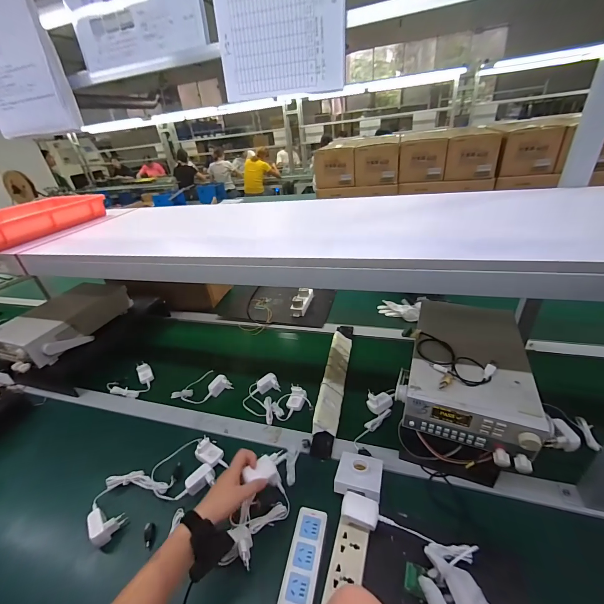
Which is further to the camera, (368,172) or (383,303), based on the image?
(368,172)

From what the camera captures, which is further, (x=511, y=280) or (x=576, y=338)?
(x=576, y=338)

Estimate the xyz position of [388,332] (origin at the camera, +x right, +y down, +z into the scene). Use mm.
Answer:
(286, 102, 977)

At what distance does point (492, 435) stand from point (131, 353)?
1152 mm

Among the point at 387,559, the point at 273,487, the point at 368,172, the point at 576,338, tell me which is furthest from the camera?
the point at 368,172

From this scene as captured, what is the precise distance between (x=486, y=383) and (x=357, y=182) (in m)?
1.951

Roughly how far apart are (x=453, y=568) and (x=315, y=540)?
0.218 metres

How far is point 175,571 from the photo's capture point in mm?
406

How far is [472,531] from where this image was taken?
537 mm

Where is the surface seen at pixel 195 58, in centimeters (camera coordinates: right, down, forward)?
(-21.2, -48.3, 58.4)

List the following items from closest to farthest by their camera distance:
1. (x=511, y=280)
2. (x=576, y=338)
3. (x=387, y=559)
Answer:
(x=387, y=559) → (x=511, y=280) → (x=576, y=338)

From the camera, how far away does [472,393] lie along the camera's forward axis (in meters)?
0.529

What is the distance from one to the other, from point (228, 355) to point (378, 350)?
708 millimetres

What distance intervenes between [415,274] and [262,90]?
0.799 m

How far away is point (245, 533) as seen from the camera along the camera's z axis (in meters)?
0.531

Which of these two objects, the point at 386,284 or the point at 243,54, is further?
the point at 386,284

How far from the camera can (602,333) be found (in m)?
1.040

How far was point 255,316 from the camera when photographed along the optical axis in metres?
1.152

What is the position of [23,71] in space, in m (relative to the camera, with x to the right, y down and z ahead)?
(-0.594, -0.493, 0.629)

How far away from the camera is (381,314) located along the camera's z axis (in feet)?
3.636

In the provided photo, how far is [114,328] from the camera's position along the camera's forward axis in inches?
41.96

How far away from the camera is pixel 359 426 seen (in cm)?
72.5

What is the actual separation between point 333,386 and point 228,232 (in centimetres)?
52.5
